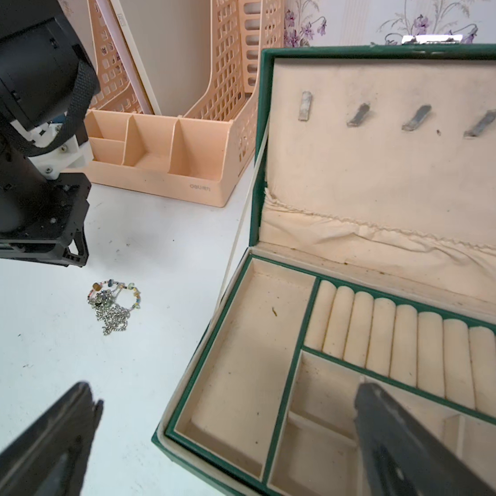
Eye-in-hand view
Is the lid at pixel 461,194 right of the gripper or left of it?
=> Right.
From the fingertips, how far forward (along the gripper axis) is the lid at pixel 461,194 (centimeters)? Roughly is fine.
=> 15 cm.
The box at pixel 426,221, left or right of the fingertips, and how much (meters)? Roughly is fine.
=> 0.17 m to the right.
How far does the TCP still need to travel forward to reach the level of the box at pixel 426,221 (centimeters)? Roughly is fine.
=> 16 cm.
